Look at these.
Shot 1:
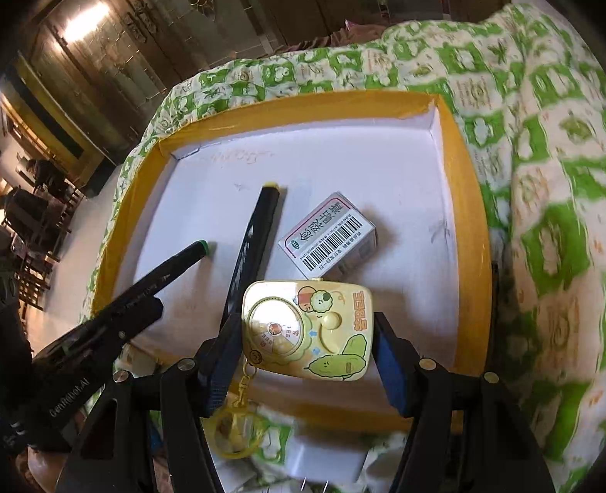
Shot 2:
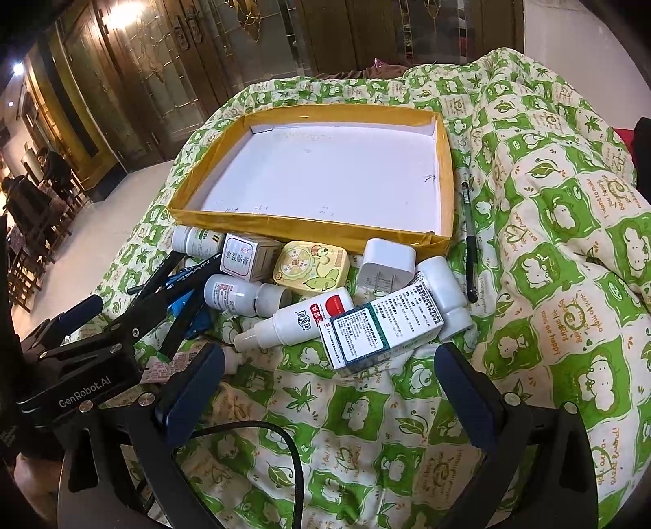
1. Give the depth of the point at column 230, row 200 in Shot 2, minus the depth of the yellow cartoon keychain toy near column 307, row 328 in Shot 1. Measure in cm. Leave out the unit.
20.0
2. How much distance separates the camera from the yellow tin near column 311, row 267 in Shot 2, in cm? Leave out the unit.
21.3
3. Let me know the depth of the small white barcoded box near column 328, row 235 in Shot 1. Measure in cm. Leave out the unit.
13.1
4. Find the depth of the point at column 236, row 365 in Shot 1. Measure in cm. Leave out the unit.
9.4
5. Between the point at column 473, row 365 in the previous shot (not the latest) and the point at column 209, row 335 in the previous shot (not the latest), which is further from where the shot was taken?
point at column 209, row 335 in the previous shot (not the latest)
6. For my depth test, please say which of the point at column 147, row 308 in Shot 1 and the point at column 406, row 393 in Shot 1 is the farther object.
point at column 147, row 308 in Shot 1
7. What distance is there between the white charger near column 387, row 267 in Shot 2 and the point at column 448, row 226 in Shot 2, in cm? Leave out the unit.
7.4
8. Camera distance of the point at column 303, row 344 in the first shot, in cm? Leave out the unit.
9.6
